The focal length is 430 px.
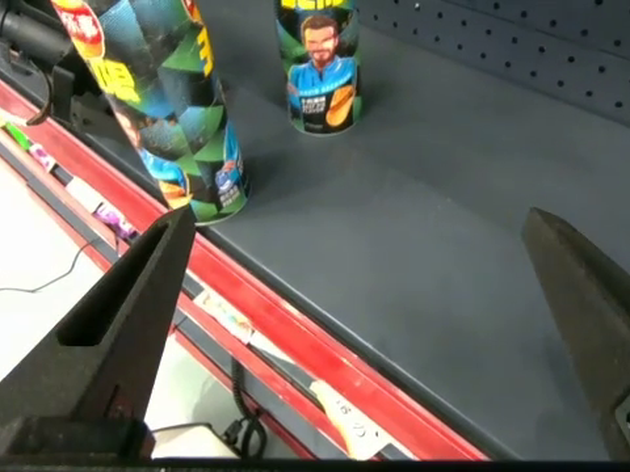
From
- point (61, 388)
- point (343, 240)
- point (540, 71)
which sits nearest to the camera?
point (61, 388)

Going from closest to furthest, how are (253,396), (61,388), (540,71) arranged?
1. (61,388)
2. (540,71)
3. (253,396)

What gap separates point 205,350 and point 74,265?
596 mm

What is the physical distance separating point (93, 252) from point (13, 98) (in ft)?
3.27

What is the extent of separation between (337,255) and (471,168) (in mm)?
131

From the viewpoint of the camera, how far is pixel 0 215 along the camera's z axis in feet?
5.07

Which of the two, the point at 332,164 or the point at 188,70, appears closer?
the point at 188,70

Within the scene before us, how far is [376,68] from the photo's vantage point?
1.379ft

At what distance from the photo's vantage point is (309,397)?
636 millimetres

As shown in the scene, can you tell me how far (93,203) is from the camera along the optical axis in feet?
2.92

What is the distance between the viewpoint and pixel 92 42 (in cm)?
20.5

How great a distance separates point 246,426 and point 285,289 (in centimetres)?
92.2

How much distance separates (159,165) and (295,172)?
11.2cm

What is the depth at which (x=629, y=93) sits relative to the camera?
335 mm

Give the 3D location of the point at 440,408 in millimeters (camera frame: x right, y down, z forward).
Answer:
(68, 95, 235)

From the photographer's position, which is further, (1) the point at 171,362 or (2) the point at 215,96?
(1) the point at 171,362

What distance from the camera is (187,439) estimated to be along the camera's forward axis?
0.80 m

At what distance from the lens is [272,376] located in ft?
2.21

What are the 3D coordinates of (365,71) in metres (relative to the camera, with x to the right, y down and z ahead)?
(0.048, -0.159, 0.419)

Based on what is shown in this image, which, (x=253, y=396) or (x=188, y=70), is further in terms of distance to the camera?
(x=253, y=396)

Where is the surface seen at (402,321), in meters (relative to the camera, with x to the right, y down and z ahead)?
(0.053, 0.053, 0.263)

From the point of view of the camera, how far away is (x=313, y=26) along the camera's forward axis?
0.29 metres

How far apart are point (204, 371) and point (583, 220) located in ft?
3.57
